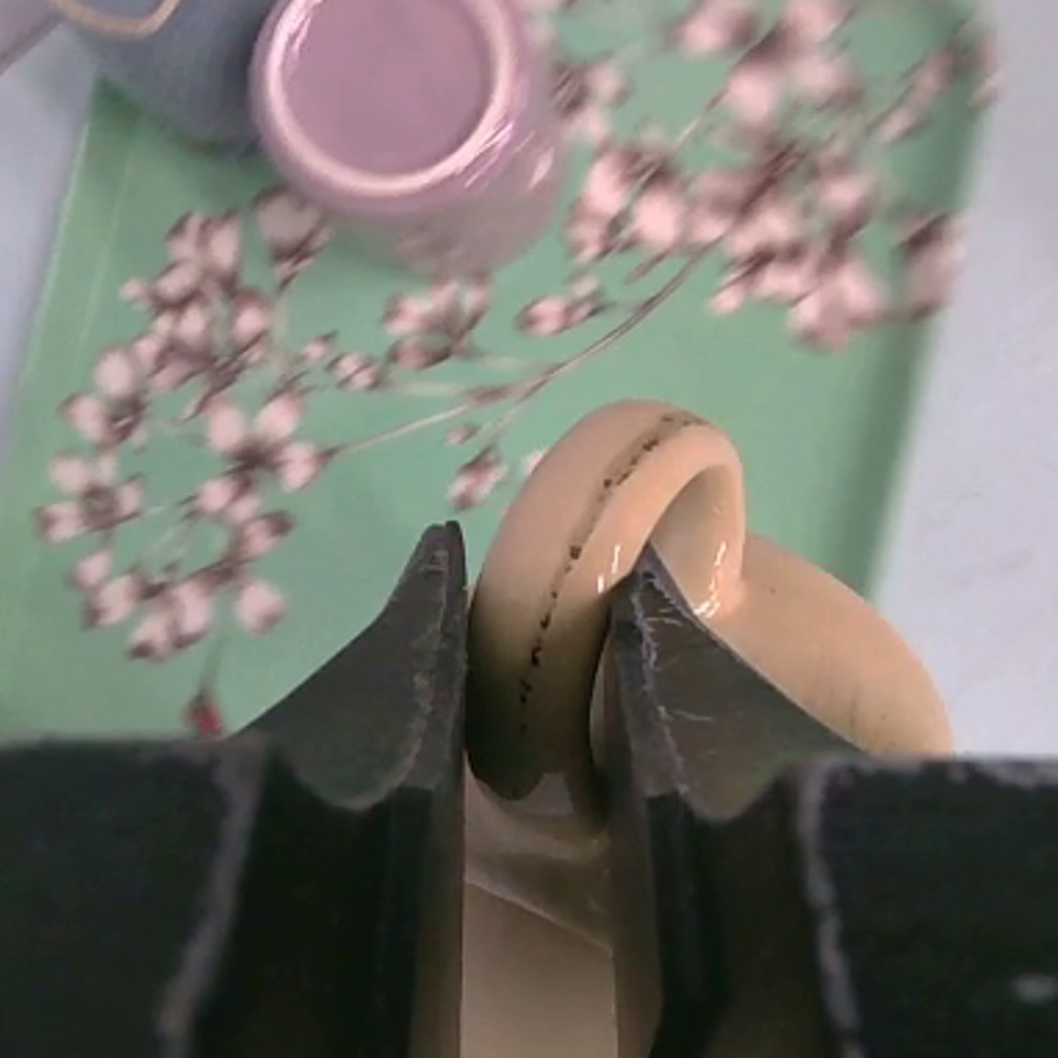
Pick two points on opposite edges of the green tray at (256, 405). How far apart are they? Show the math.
Real size ≈ 30.8 cm
Edges: (55, 261), (904, 436)
Size in the image = √((904 − 55)² + (436 − 261)²) = 867 px
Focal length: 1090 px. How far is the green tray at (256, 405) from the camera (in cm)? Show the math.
Depth = focal length × real size ÷ size in the image = 1090 × 30.8 ÷ 867 = 38.7 cm
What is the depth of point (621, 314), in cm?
38.0
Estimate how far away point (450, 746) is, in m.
0.080
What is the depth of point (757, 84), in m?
0.378
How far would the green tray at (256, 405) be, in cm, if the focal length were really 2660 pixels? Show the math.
Depth = focal length × real size ÷ size in the image = 2660 × 30.8 ÷ 867 = 94.5 cm
